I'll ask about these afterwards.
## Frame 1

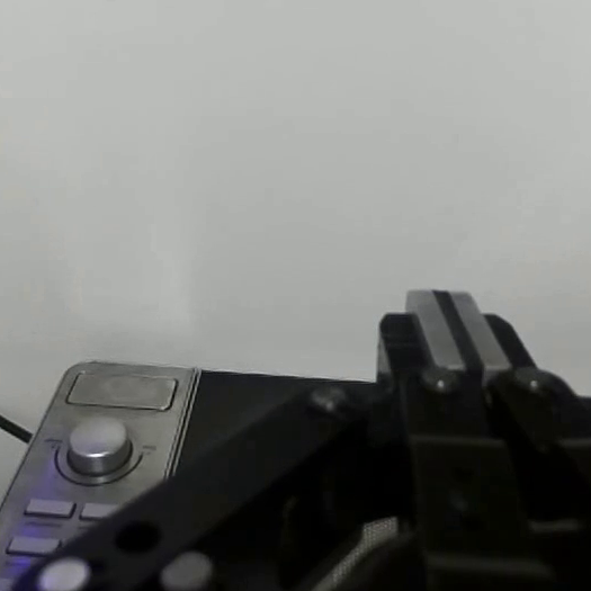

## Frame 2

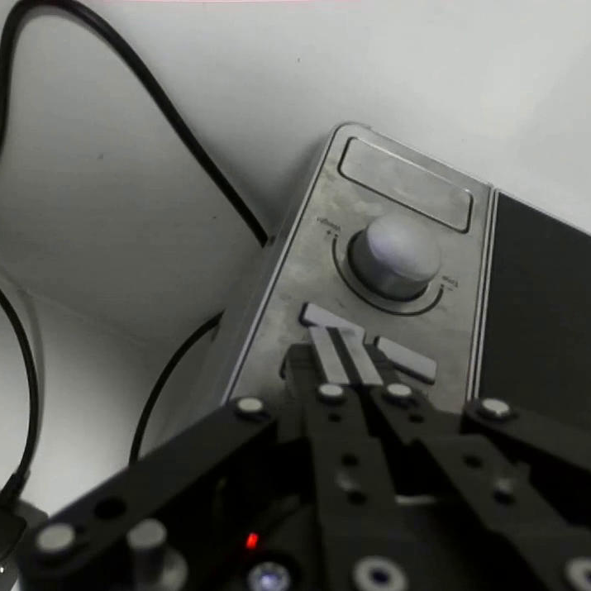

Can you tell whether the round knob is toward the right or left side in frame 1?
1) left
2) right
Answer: 1)
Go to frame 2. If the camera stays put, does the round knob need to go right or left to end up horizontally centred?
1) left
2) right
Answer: 1)
